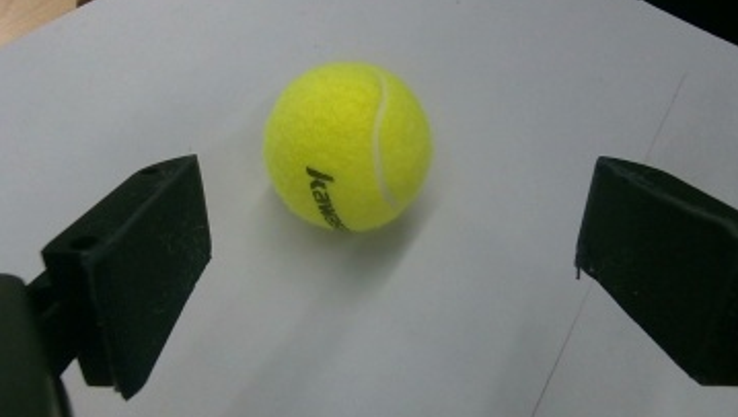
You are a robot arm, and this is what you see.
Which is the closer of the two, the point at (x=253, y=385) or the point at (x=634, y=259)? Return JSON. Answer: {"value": "point at (x=634, y=259)"}
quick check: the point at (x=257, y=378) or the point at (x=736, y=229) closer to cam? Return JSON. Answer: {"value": "point at (x=736, y=229)"}
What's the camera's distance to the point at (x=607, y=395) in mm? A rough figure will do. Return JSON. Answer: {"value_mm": 178}
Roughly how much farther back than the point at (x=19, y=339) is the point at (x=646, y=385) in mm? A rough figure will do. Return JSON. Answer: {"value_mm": 129}
